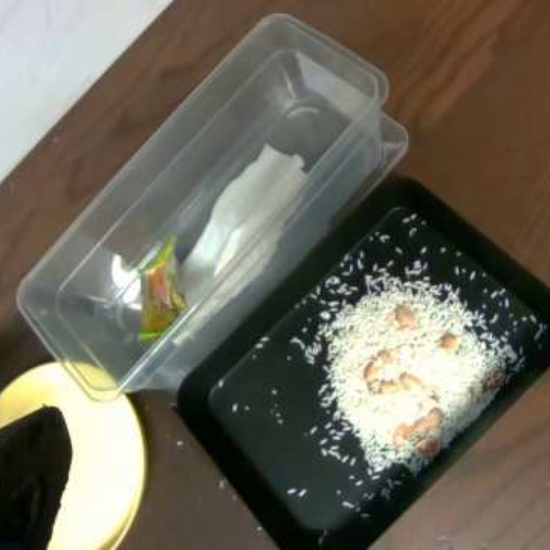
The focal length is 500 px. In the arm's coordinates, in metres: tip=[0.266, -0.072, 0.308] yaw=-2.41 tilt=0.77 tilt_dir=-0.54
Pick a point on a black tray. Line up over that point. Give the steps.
Black tray: pixel (255, 379)
Spot straight below the gripper: (417, 432)
Gap right in the image ~ -0.134 m
Gap up in the image ~ 0.042 m
Image right, in the arm's axes = (cos(yaw), sin(yaw)) = (cos(-2.41), sin(-2.41)) = (-0.744, -0.668)
Image up, in the arm's axes = (-sin(yaw), cos(yaw)) = (0.668, -0.744)
Move = gap right * image right + gap up * image up = -0.134 * (-0.744, -0.668) + 0.042 * (0.668, -0.744) = (0.128, 0.058) m
New position = tip + move = (0.266, -0.072) + (0.128, 0.058) = (0.394, -0.014) m
Length of the move = sqrt(0.128**2 + 0.058**2) = 0.141 m
Lined up before moving (within 0.02 m)? 0.141 >= 0.02, so no
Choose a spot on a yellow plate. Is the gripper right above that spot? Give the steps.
Yellow plate: pixel (106, 480)
Spot straight below the gripper: (417, 432)
Gap right in the image ~ -0.270 m
Gap up in the image ~ -0.044 m
Image right, in the arm's axes = (cos(yaw), sin(yaw)) = (cos(-2.41), sin(-2.41)) = (-0.744, -0.668)
Image up, in the arm's axes = (-sin(yaw), cos(yaw)) = (0.668, -0.744)
Move = gap right * image right + gap up * image up = -0.270 * (-0.744, -0.668) + (-0.044) * (0.668, -0.744) = (0.171, 0.213) m
New position = tip + move = (0.266, -0.072) + (0.171, 0.213) = (0.437, 0.141) m
Length of the move = sqrt(0.171**2 + 0.213**2) = 0.273 m
Lined up (within 0.02 m)? 0.273 >= 0.02, so no
